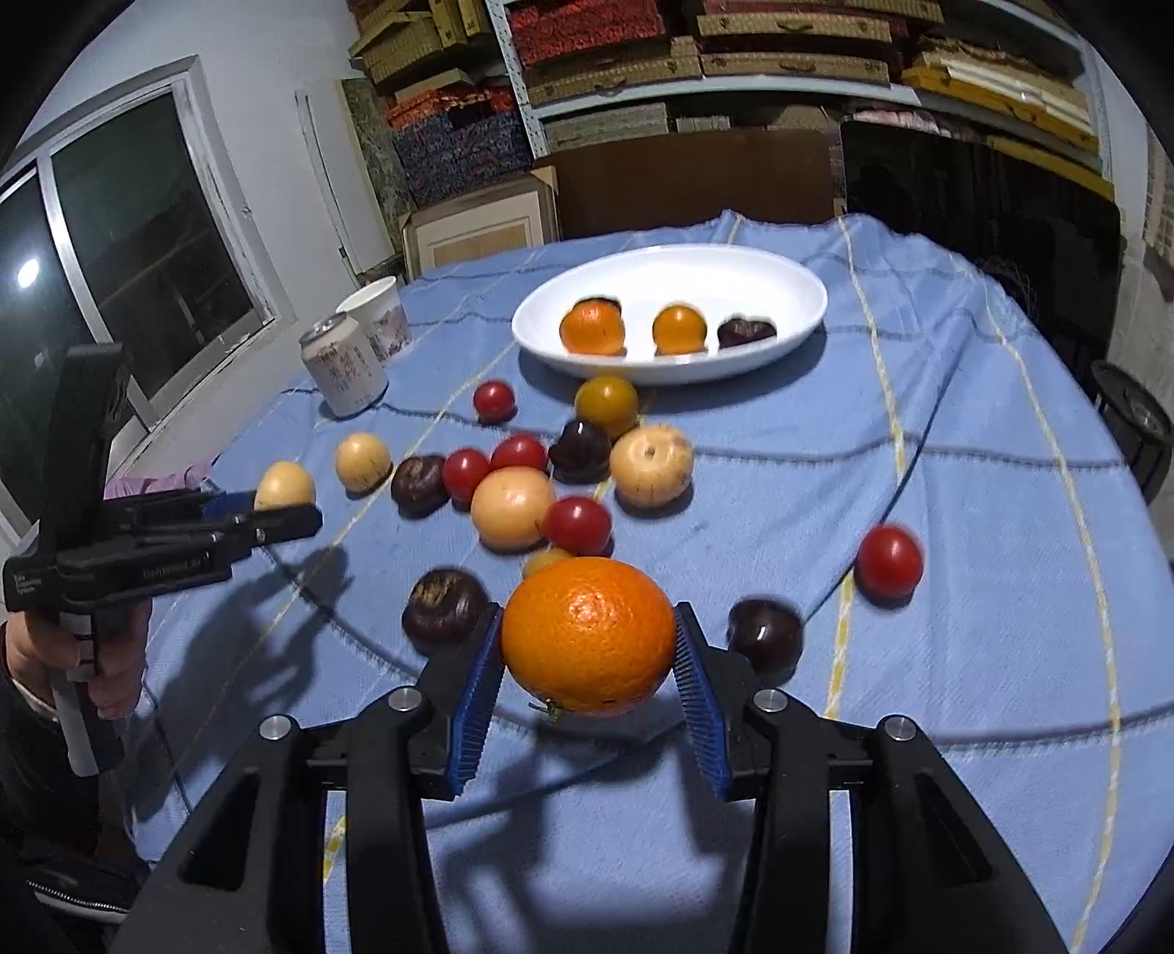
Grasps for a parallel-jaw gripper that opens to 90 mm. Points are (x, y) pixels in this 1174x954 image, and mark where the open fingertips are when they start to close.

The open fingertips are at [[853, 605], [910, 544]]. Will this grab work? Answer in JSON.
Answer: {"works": true}

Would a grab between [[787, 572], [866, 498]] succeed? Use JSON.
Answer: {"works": false, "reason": "misses"}

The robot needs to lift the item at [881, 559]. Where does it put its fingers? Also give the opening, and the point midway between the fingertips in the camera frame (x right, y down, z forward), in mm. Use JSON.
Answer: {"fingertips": [[850, 520], [924, 632]], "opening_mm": 64, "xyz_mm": [125, 30, 159]}

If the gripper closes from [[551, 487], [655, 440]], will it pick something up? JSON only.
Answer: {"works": false, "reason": "slips"}

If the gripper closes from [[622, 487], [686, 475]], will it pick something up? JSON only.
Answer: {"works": false, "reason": "too_narrow"}

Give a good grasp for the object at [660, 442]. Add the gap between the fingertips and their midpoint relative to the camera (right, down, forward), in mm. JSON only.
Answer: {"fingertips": [[594, 491], [715, 470]], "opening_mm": 62, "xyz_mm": [32, -10, 224]}

